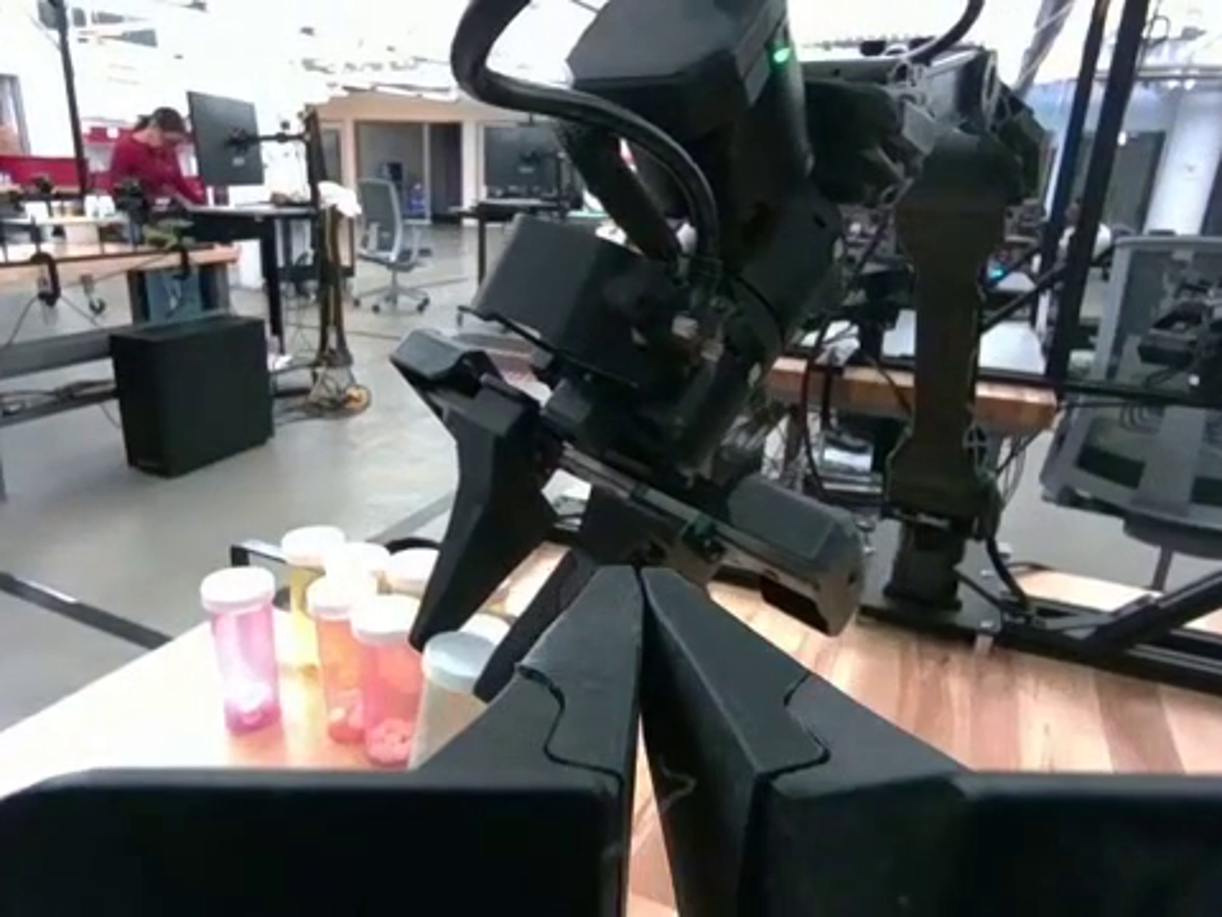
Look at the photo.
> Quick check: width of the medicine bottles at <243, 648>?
Something like 0.023 m.
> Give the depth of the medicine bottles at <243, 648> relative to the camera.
The medicine bottles at <243, 648> sits about 0.322 m away.
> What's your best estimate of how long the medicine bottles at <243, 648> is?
My estimate is 0.068 m.
